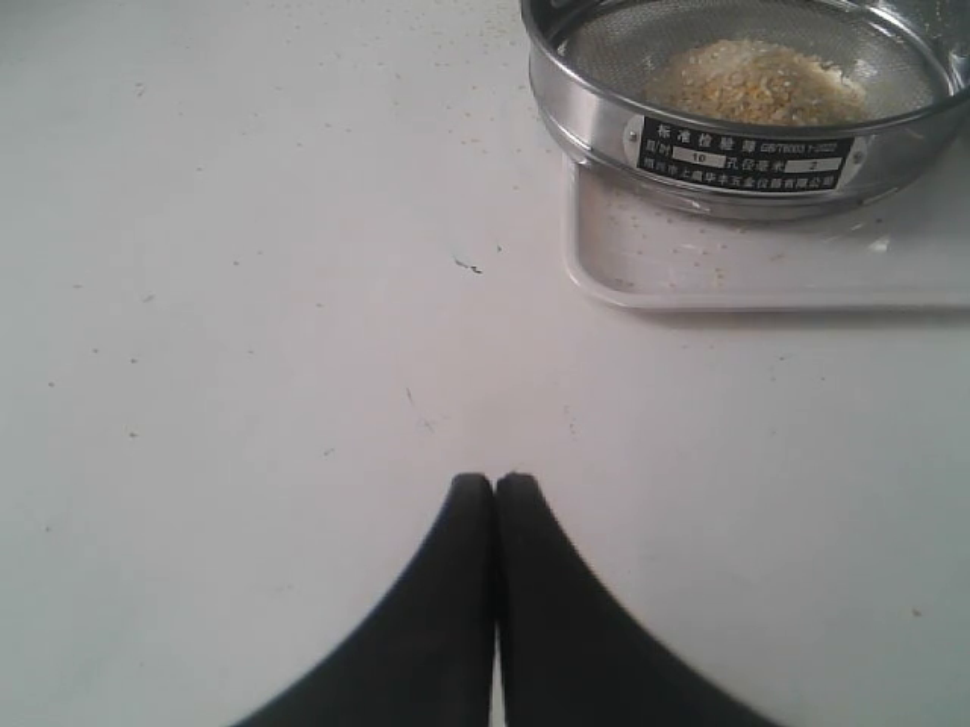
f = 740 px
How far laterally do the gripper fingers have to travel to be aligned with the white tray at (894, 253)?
6.4 inches to the right.

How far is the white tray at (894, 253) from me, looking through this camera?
About 11.8 inches from the camera.

